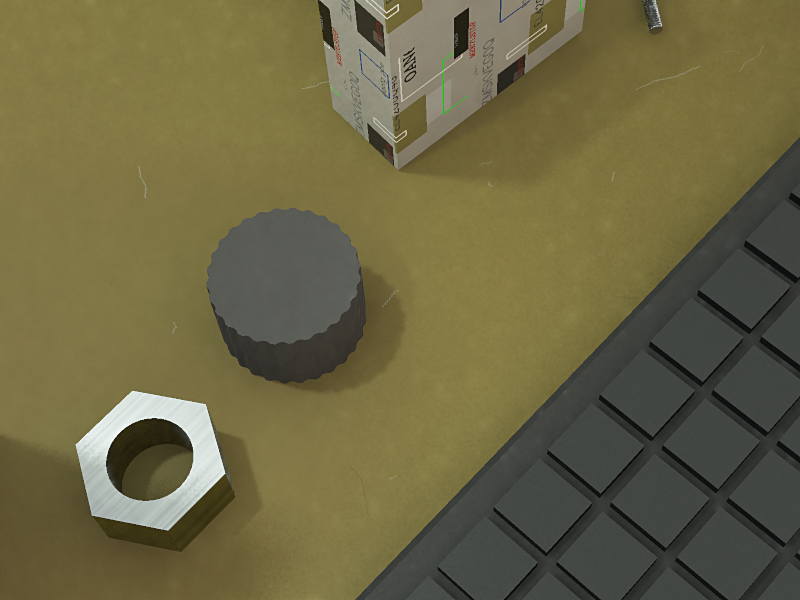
The straight-line distance between the cap near (288, 294) and the nut near (140, 434) is 5.0 cm.
In camera coordinates, the cap near (288, 294) has a depth of 33.6 cm.
Comparing how far the nut near (140, 434) and pixel (72, 1) are from the camera, the farther is pixel (72, 1).
The distance between the lens and pixel (746, 188) is 37.2 cm.
Straight-line distance, pixel (72, 1) to pixel (153, 21): 2.6 cm.
Pixel (713, 455) sits 32.0 cm from the camera.
In this photo, of pixel (153, 21) and pixel (1, 540), the more distant one is pixel (153, 21).
The distance from the camera to pixel (399, 570) comes out to 31.3 cm.
